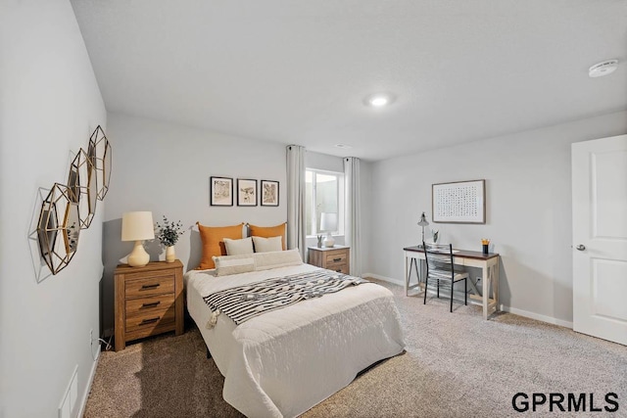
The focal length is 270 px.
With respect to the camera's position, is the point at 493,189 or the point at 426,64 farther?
the point at 493,189

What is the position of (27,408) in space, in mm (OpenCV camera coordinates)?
(-1017, 712, 954)

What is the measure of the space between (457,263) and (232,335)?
3.11m

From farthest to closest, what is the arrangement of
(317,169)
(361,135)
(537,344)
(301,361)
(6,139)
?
(317,169)
(361,135)
(537,344)
(301,361)
(6,139)

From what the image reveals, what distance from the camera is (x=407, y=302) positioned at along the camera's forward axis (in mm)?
3934

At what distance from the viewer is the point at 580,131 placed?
304 centimetres

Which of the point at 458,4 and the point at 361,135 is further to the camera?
the point at 361,135

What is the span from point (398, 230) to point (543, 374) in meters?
2.97

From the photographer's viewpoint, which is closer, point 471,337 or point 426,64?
point 426,64

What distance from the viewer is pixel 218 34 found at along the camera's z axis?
163cm

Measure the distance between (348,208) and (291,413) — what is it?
143 inches

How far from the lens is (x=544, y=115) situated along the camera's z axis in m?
2.90

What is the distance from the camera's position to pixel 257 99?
253cm

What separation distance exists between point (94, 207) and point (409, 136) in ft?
11.8

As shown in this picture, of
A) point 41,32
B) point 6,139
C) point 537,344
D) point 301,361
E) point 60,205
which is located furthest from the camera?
point 537,344

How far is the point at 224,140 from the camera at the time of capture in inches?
143

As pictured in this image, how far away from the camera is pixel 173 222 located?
128 inches

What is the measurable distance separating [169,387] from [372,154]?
4.22 metres

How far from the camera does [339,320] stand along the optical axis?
209cm

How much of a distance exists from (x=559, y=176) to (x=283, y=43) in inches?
139

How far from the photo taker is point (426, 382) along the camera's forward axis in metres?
2.10

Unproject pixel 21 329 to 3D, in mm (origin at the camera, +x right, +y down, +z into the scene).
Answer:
(-1000, 412, 917)

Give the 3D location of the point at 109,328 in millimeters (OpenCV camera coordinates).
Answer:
(-2153, 1260, 2824)
